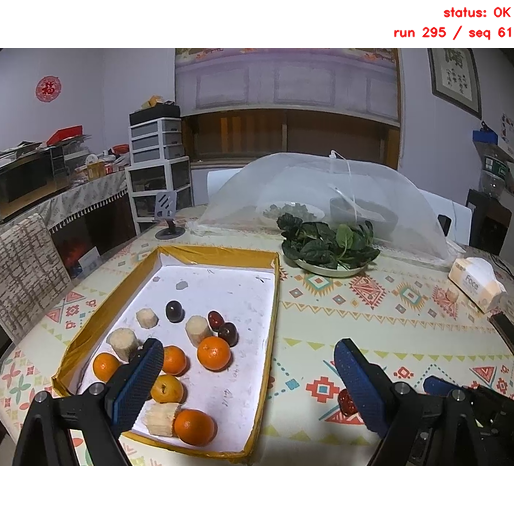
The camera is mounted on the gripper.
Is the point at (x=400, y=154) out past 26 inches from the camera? Yes.
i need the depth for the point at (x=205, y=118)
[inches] 58.2
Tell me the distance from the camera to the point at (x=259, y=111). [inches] 54.1
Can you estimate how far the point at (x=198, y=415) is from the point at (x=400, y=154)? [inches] 64.3
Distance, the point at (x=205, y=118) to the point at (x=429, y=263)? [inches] 67.3
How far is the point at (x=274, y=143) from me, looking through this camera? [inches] 57.6
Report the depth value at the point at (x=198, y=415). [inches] 6.0
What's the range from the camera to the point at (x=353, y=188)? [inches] 21.9
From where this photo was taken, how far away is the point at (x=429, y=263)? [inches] 17.0
